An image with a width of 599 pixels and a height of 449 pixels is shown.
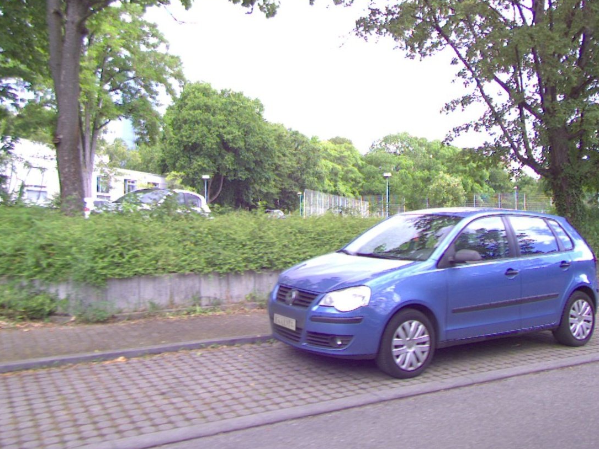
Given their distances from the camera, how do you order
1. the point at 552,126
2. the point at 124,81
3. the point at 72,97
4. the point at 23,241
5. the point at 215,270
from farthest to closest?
the point at 124,81 → the point at 552,126 → the point at 72,97 → the point at 215,270 → the point at 23,241

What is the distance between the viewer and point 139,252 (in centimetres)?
699

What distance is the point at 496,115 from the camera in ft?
40.5

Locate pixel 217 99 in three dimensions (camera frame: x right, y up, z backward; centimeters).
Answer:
(-891, 1310, -5824)

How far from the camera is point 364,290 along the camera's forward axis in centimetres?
459

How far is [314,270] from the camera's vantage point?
498 cm

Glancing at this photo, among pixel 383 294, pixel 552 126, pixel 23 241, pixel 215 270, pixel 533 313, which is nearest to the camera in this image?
pixel 383 294

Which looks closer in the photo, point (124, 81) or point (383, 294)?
point (383, 294)

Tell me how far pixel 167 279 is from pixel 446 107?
27.4 feet

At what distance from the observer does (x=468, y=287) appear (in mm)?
5148

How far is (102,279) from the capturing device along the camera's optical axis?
6639 millimetres

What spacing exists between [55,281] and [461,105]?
947 centimetres

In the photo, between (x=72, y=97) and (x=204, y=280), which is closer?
(x=204, y=280)

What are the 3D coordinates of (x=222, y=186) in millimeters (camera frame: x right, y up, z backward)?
(-9334, 4388, -65065)

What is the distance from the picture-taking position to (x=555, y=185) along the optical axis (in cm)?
1287

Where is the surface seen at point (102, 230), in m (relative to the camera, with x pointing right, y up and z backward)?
(-2.64, -0.07, -7.21)

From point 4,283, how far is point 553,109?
10265mm

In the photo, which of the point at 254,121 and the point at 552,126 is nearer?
the point at 552,126

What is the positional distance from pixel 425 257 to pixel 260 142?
55790 millimetres

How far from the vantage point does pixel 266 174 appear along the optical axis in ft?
203

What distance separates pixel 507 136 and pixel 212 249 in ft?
27.2

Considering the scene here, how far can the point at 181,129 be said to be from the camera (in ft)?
181

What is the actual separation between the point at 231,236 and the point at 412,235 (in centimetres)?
302
